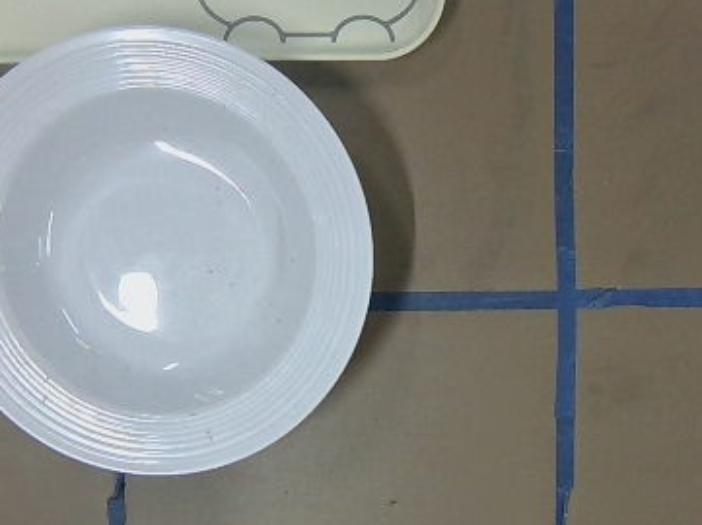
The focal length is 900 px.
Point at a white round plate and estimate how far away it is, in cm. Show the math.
Location: (152, 226)
Edges: (150, 28), (150, 473)
Span in pixels = 473 - 28 = 445 px
Real span: about 22.1 cm
Distance from the camera = focal length * real span / span in pixels = 900 * 22.1 / 445 = 44.7 cm
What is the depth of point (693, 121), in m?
0.459
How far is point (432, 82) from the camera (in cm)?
46.2
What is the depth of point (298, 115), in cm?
43.6
